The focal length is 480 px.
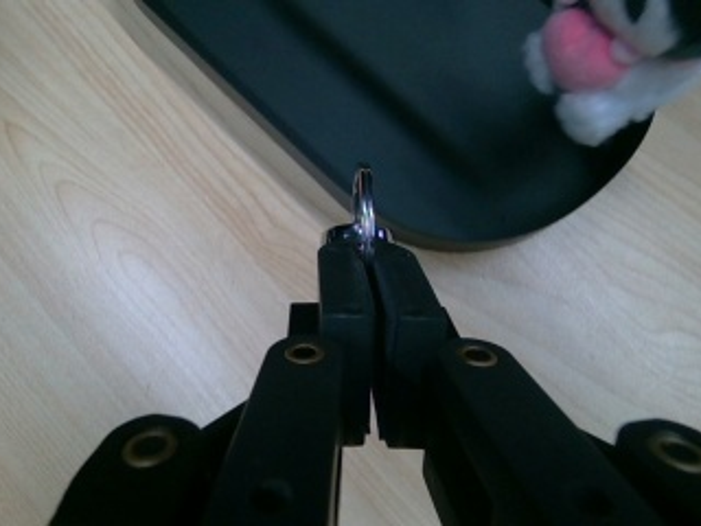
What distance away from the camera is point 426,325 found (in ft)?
0.256

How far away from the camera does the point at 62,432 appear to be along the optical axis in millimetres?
212

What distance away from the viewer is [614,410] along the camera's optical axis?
0.211m

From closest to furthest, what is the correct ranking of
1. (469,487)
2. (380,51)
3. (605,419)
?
(469,487) → (605,419) → (380,51)

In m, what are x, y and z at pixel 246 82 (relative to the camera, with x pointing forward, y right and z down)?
(0.234, -0.052, -0.090)

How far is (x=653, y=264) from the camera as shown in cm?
22.0

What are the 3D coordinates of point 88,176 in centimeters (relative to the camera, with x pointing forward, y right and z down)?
(23.0, -13.1, -4.3)

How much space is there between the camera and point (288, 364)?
0.070m

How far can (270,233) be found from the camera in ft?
0.736

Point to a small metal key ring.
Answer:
[362, 207]

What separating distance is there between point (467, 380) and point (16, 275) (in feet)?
0.783

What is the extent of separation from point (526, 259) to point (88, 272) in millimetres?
207

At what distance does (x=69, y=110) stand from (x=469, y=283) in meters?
0.218

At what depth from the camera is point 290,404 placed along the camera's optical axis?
0.205 ft

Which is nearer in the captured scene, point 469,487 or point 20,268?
point 469,487

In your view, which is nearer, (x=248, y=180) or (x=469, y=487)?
(x=469, y=487)

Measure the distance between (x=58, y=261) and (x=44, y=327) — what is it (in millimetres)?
32

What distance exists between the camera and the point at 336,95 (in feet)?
0.757
